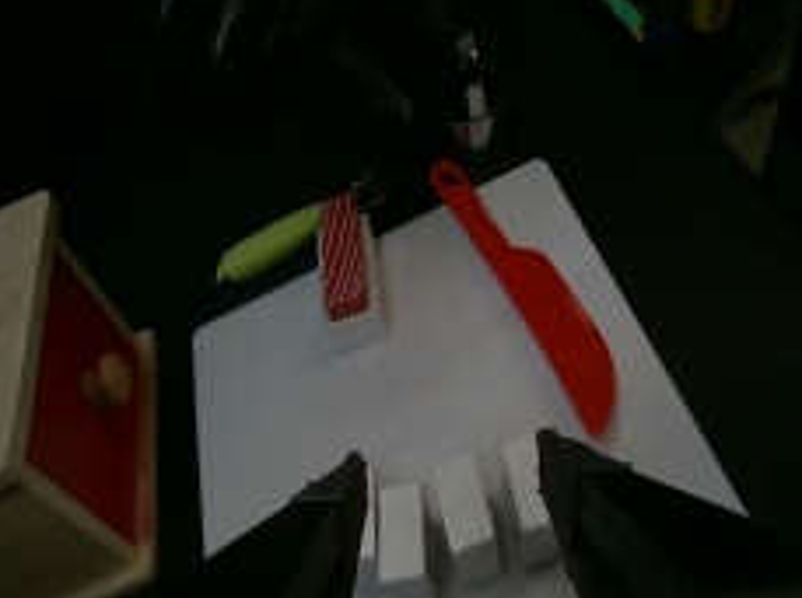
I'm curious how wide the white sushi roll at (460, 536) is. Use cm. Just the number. 2.0
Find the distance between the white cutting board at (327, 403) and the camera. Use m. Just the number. 0.342
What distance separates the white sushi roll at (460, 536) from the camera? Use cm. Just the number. 25.0
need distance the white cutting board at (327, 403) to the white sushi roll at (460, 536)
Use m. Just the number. 0.129
